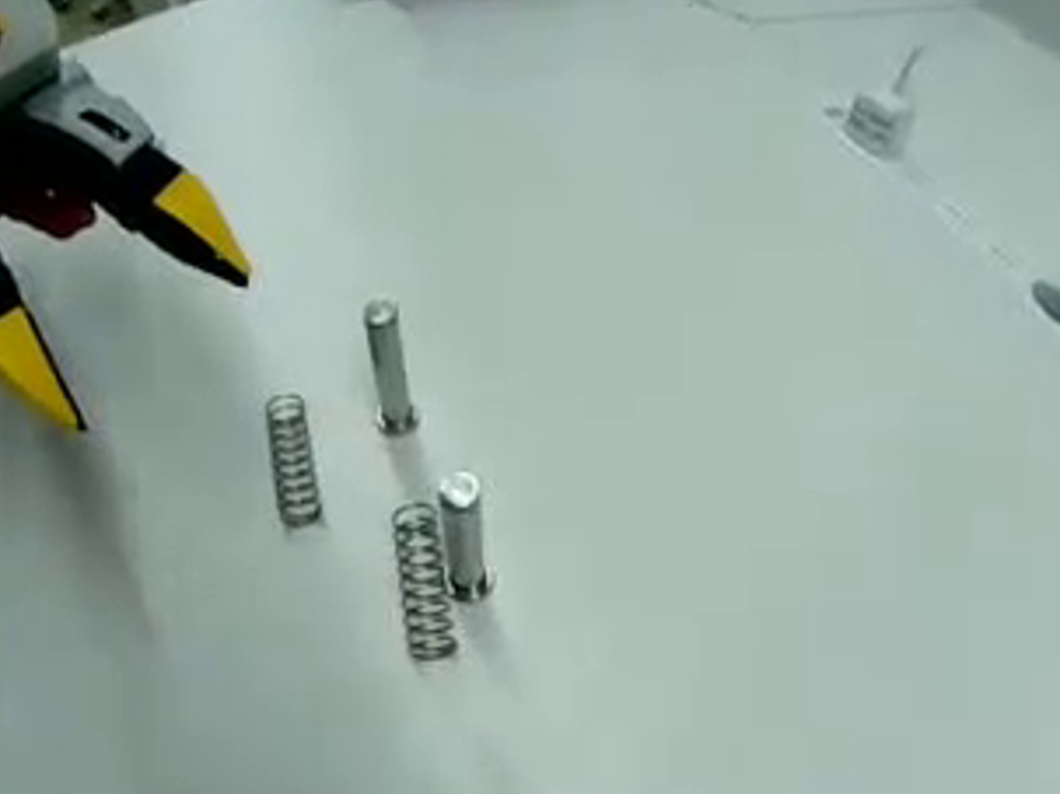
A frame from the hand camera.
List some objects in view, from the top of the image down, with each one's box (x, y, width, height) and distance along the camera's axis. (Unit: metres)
1. white power adapter: [843, 45, 77, 116]; 0.411 m
2. silver metal pin: [364, 301, 56, 136]; 0.230 m
3. metal spring: [266, 392, 56, 136]; 0.255 m
4. silver metal pin: [437, 472, 56, 130]; 0.193 m
5. metal spring: [392, 504, 66, 157]; 0.232 m

